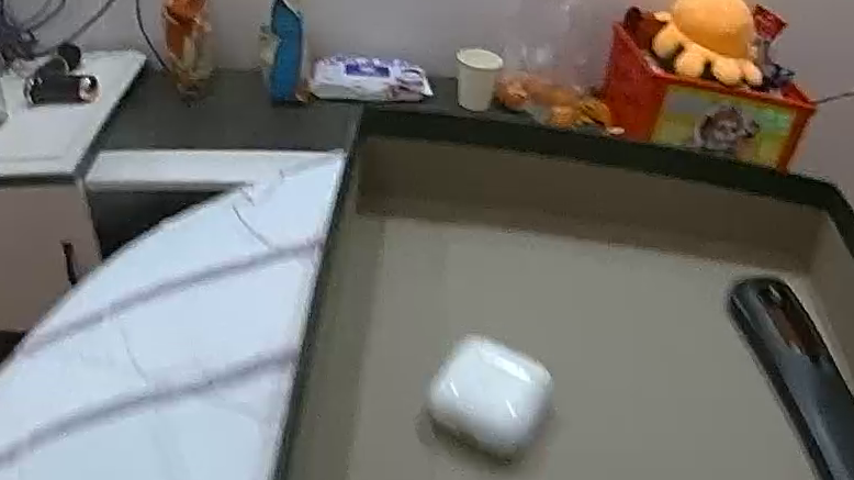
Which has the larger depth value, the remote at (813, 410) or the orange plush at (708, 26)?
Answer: I think the orange plush.
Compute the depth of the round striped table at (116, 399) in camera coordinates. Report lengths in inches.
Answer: Estimated at 10.6 inches.
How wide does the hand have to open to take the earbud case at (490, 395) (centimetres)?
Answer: Maybe 4.5 centimetres.
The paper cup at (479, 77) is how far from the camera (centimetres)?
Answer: The paper cup at (479, 77) sits about 103.8 centimetres away.
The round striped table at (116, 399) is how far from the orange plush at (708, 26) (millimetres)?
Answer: 1015 millimetres or so.
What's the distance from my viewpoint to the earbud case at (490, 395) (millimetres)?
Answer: Roughly 252 millimetres.
